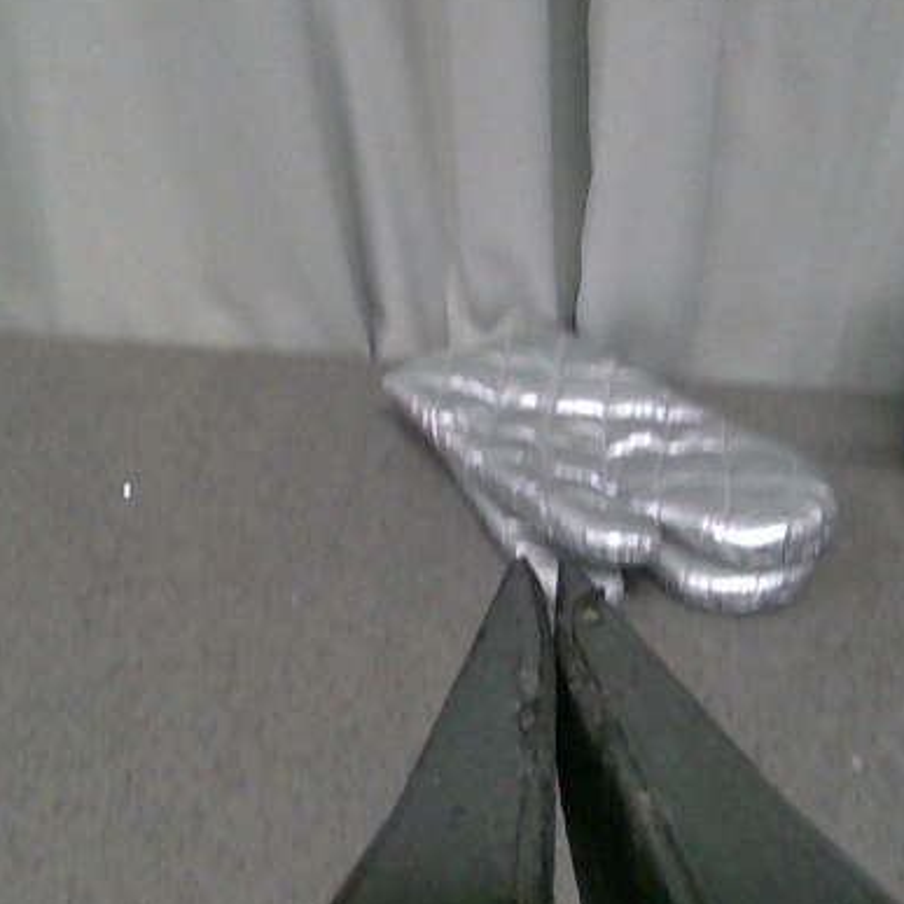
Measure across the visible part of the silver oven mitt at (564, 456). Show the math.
Real size: about 28.0 cm
Endpoints: (392, 370), (804, 576)
Size in pixels = sqrt((804 - 392)^2 + (576 - 370)^2) = 461 px
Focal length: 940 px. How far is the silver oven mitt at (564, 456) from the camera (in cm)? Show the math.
Distance = focal length * real size / size in pixels = 940 * 28.0 / 461 = 57.1 cm
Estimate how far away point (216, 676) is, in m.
0.450
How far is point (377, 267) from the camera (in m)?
0.679
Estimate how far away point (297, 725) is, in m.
0.427
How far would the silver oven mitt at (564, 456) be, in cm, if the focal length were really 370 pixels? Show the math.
Distance = focal length * real size / size in pixels = 370 * 28.0 / 461 = 22.5 cm
